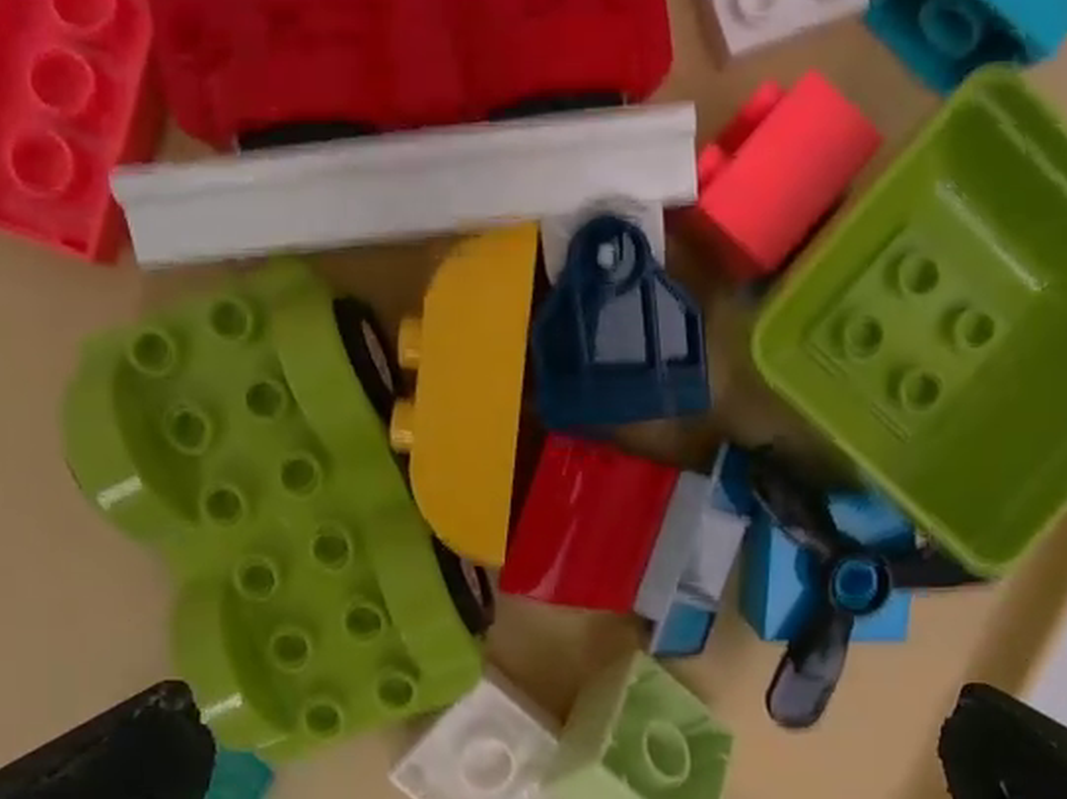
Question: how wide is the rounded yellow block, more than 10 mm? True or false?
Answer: true

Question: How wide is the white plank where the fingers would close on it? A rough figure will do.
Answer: roughly 18 mm

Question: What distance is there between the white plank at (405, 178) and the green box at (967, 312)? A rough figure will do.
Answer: It comes to 114 mm.

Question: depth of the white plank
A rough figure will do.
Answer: 133 mm from the camera.

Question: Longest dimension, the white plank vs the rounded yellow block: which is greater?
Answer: Probably the white plank.

